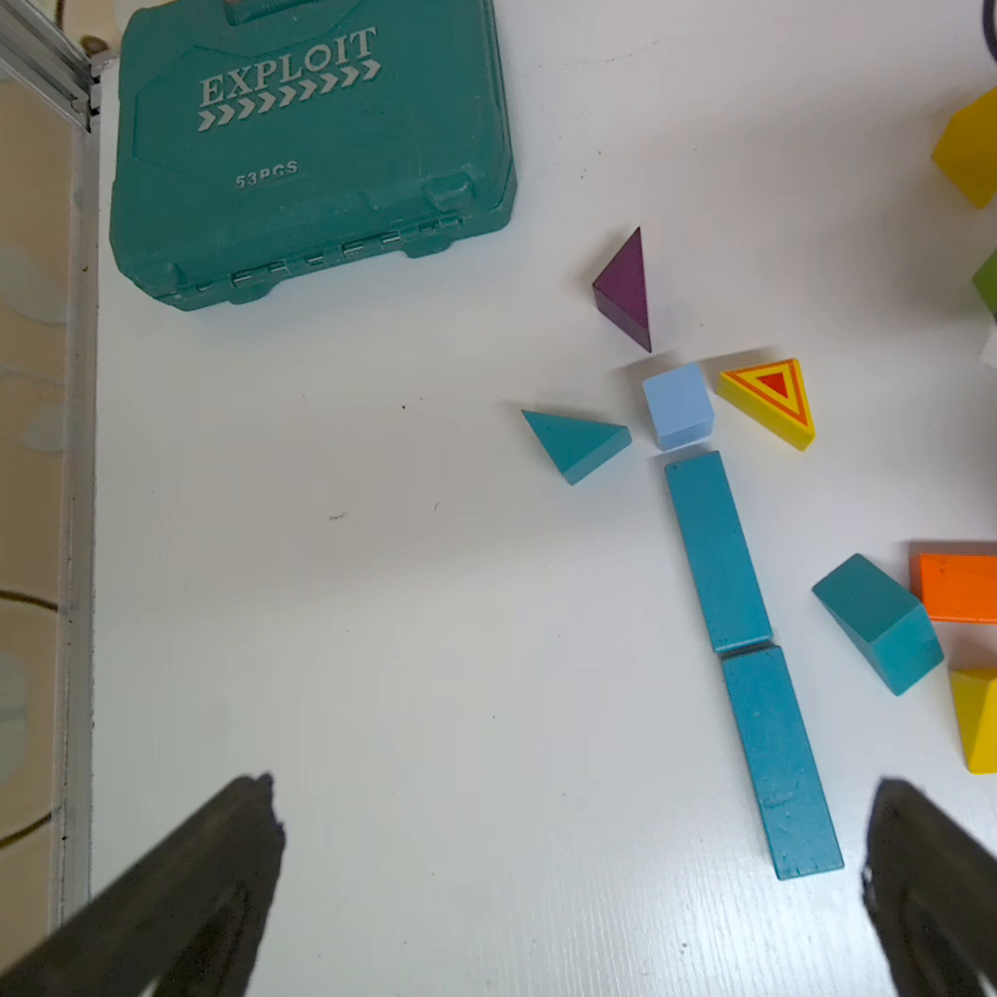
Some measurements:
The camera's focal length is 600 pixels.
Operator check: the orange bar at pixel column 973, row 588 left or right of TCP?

right

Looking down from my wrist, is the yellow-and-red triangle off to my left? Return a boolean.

false

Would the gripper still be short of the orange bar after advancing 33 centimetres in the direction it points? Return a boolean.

false

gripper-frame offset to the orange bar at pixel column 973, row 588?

18.2 centimetres to the right; 8.1 centimetres down; 15.9 centimetres forward.

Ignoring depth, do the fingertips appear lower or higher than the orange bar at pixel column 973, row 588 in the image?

Lower.

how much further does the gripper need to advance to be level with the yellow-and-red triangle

Roughly 22.1 centimetres.

